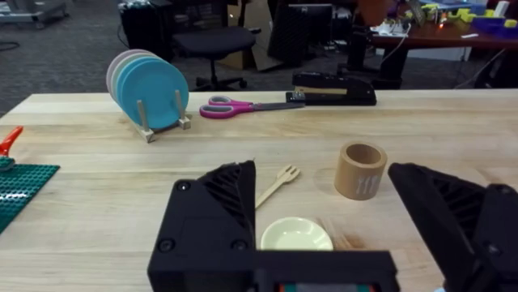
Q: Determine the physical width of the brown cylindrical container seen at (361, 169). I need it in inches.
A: Somewhere near 2.1 in.
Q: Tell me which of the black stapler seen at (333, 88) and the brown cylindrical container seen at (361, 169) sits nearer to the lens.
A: The brown cylindrical container is closer.
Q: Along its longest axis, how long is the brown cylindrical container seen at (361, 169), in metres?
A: Around 0.077 m long.
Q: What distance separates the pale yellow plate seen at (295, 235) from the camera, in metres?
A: It's about 0.346 m away.
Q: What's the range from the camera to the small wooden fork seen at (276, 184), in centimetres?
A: It's about 41.5 cm away.
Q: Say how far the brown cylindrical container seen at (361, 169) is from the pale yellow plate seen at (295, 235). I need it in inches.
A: Best guess: 4.5 in.
